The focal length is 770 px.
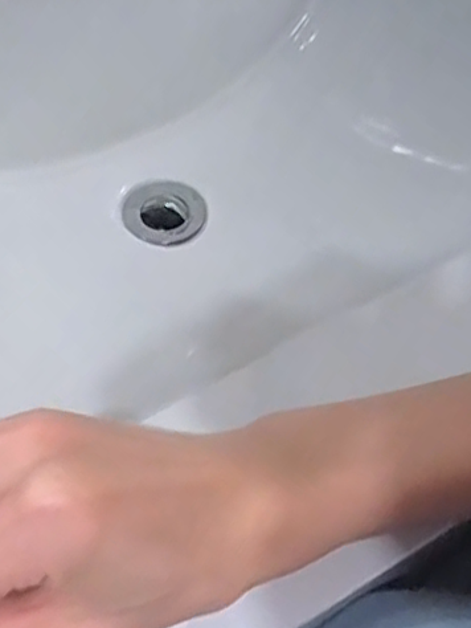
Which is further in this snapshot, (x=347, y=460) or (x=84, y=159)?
(x=84, y=159)

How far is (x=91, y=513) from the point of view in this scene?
193 mm

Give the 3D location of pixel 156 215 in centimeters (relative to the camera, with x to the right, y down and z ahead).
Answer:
(-5.7, -7.0, 54.4)

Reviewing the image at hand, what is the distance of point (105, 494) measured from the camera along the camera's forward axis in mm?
197

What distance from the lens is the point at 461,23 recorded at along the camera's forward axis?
0.51 metres

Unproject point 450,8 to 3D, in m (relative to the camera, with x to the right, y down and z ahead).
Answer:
(0.143, -0.204, 0.515)

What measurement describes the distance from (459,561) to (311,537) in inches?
3.62

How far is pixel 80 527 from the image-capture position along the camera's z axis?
191mm

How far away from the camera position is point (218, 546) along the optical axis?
0.723 feet

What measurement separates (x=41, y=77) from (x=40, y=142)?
0.149 ft

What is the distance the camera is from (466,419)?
25.3cm

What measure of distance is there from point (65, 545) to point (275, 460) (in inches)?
3.04

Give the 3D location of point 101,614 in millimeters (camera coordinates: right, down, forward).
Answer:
(-37, 82, 211)

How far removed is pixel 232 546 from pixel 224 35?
45.4 cm

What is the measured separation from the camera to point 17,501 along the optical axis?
0.19m

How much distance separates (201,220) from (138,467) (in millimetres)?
354

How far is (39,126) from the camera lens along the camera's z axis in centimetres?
55.2

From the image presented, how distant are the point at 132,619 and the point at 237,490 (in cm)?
4.6

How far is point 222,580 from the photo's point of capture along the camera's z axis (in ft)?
0.73
